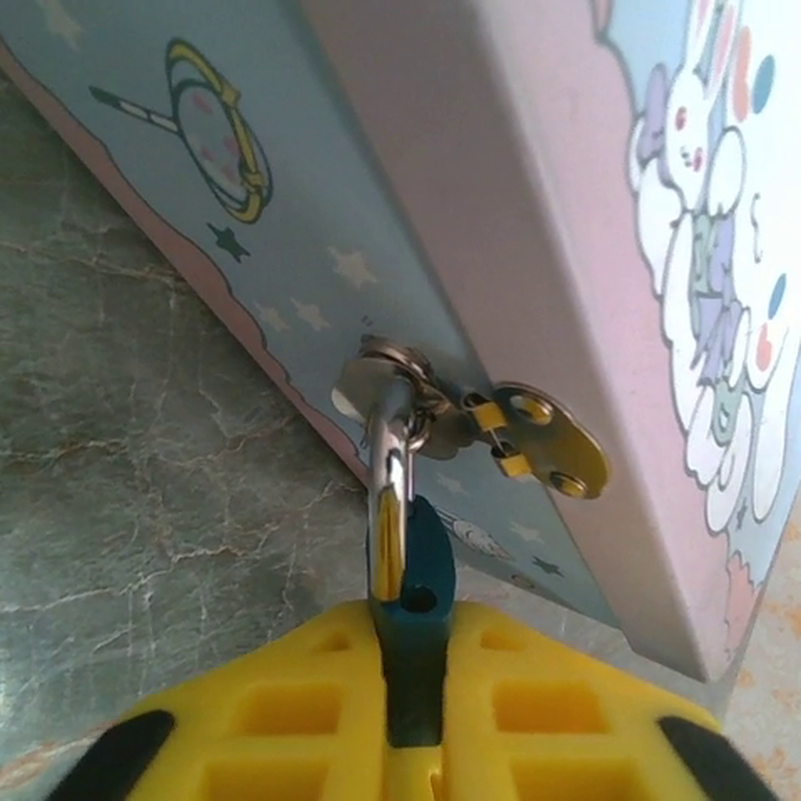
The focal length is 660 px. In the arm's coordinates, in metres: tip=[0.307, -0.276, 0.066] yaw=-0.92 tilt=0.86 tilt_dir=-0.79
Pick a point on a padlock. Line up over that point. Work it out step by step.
Padlock: pixel (421, 583)
Spot straight below the gripper: (208, 522)
Error right in the picture ≈ -0.005 m (measured parallel to the ground, though from here the point appears right of the landing spot)
Error up in the picture ≈ 0.016 m (measured parallel to the ground, though from here the point appears below the landing spot)
Picture right, in the arm's axes = (cos(yaw), sin(yaw)) = (cos(-0.92), sin(-0.92)) = (0.606, -0.796)
Picture up, in the arm's axes = (-sin(yaw), cos(yaw)) = (0.796, 0.606)
Move = error right × picture right + error up × picture up = -0.005 × (0.606, -0.796) + 0.016 × (0.796, 0.606) = (0.010, 0.014) m
New position = tip + move = (0.307, -0.276) + (0.010, 0.014) = (0.317, -0.262) m
Length of the move = √(0.010² + 0.014²) = 0.017 m
Lined up before the move (within 0.02 m)? 0.017 < 0.02, so yes
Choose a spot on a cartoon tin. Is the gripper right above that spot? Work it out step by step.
Cartoon tin: pixel (548, 202)
Spot straight below the gripper: (208, 522)
Error right in the picture ≈ -0.006 m (measured parallel to the ground, though from here the point appears right of the landing spot)
Error up in the picture ≈ 0.062 m
Picture right, in the arm's axes = (cos(yaw), sin(yaw)) = (cos(-0.92), sin(-0.92)) = (0.606, -0.796)
Picture up, in the arm's axes = (-sin(yaw), cos(yaw)) = (0.796, 0.606)
Move = error right × picture right + error up × picture up = -0.006 × (0.606, -0.796) + 0.062 × (0.796, 0.606) = (0.046, 0.042) m
New position = tip + move = (0.307, -0.276) + (0.046, 0.042) = (0.353, -0.234) m
Length of the move = √(0.046² + 0.042²) = 0.062 m
Lined up (within 0.02 m)? 0.062 ≥ 0.02, so no
